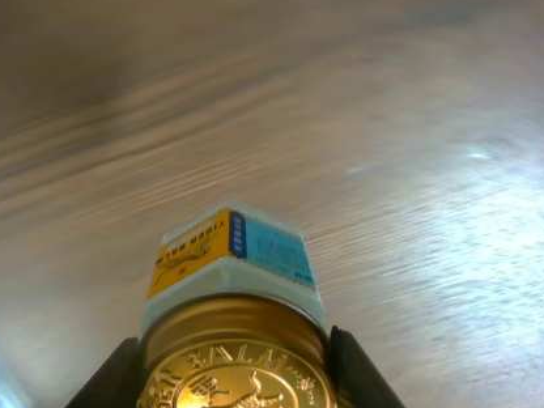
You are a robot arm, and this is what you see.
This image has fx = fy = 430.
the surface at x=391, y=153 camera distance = 214 mm
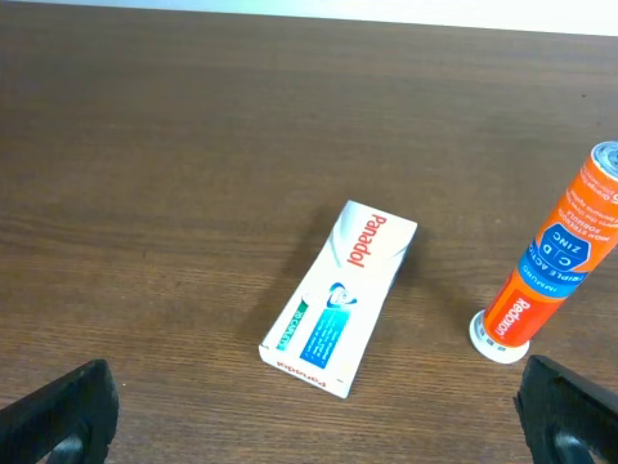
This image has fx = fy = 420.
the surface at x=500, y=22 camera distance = 549 mm
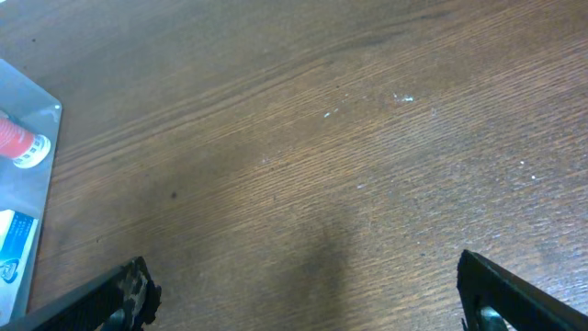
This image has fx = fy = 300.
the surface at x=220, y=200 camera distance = 210 mm
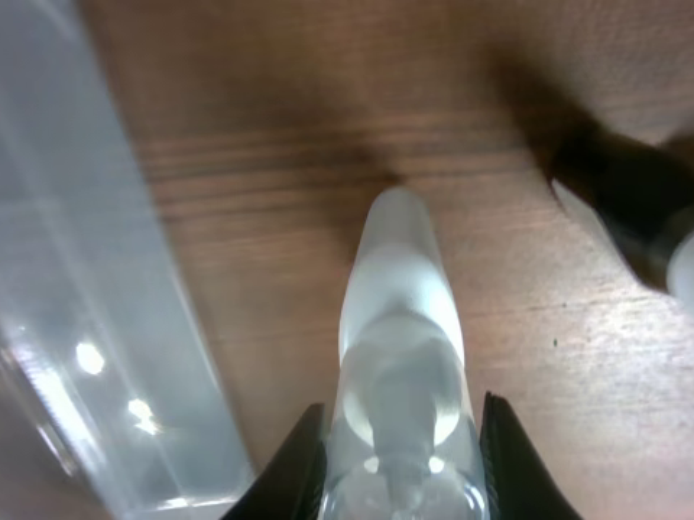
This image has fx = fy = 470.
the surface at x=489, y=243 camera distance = 217 mm
